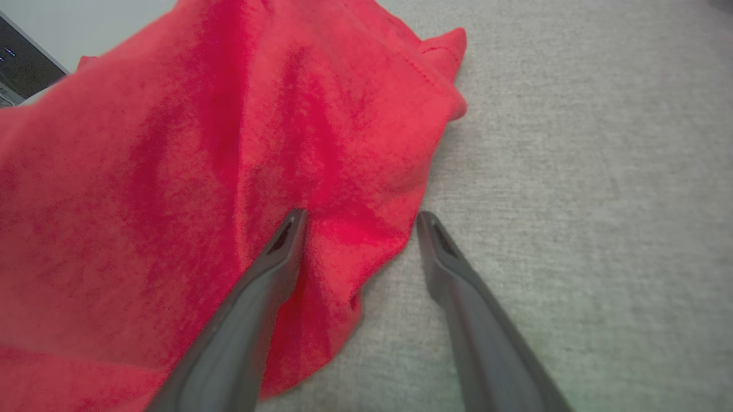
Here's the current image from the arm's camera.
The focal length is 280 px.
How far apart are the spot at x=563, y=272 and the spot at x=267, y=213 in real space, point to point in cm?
9.9

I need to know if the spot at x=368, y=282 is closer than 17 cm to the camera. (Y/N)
Y

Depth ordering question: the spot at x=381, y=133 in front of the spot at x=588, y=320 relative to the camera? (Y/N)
N

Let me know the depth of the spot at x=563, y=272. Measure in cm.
8.1

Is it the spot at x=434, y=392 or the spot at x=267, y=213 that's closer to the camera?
spot at x=434, y=392

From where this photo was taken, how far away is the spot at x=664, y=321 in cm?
7.0

